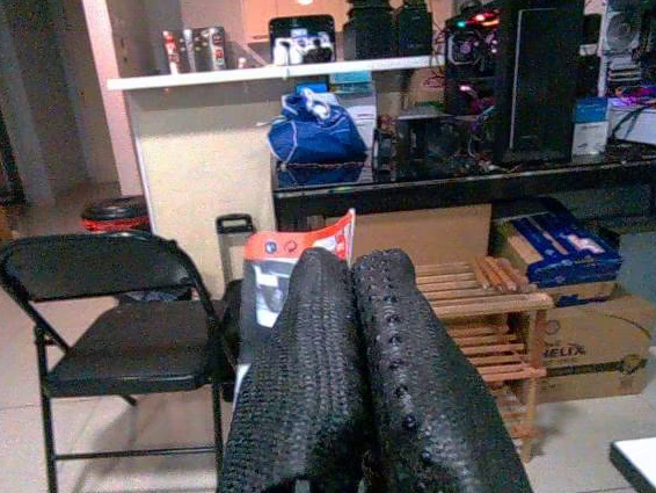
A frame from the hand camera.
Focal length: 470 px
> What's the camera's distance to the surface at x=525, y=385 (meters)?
1.159 m
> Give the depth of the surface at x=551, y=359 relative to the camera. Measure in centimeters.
126.5 cm
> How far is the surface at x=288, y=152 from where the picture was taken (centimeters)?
143.0 cm
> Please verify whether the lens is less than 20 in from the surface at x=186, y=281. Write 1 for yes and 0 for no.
0
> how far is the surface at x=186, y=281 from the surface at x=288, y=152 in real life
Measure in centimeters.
60.9 cm
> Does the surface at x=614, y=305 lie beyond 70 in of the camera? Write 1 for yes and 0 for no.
0
